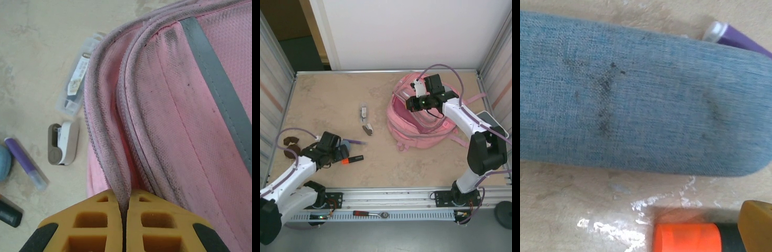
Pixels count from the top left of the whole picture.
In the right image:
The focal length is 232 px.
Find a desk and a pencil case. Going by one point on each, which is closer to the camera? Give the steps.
Desk: pixel (552, 196), depth ≈ 12.2 cm
Pencil case: pixel (611, 89), depth ≈ 8.9 cm
Compare the depths: 8.9 < 12.2
Closer: pencil case
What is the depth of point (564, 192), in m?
0.123
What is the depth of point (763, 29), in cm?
13.1
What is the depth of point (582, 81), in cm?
8.7
